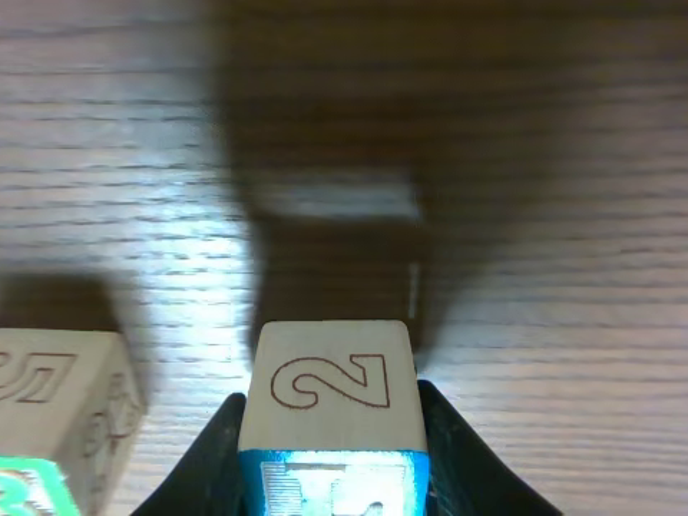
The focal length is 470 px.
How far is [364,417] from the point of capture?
0.249 ft

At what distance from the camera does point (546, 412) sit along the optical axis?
0.360 ft

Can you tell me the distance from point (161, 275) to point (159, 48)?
1.65 inches

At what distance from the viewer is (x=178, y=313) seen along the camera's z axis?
94 mm

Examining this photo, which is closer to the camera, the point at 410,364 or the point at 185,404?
the point at 410,364

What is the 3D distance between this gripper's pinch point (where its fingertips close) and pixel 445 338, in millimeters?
32

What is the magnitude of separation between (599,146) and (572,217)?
1.3cm

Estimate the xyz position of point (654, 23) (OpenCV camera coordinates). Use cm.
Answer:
(4.3, -3.3, 6.7)

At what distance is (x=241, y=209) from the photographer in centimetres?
8.2

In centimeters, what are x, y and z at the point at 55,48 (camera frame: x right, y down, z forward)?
(-4.4, -3.2, 6.7)

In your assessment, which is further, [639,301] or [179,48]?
[639,301]

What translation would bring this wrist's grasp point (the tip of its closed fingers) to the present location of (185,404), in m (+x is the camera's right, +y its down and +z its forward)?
(-0.032, 0.001, 0.014)

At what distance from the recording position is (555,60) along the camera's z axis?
69 millimetres

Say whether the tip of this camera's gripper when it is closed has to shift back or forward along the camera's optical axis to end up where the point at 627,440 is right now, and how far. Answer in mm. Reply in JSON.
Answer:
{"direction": "forward", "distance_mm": 21}

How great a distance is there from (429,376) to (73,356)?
0.074m

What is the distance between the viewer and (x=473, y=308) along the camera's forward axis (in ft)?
0.307

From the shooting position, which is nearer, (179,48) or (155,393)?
(179,48)

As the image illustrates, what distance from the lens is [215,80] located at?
2.75 inches

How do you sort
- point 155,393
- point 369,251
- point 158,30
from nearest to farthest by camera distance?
point 158,30
point 369,251
point 155,393

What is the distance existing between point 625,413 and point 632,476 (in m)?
0.026

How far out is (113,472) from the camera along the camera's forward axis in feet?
0.305

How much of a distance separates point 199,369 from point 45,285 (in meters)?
0.036

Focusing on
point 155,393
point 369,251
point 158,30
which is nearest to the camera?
point 158,30

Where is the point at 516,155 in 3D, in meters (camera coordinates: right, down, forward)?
(0.028, -0.017, 0.077)

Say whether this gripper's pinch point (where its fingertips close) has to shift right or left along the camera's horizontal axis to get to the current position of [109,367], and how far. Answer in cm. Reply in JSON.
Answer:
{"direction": "left", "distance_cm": 4.2}

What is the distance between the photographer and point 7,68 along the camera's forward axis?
6.8cm
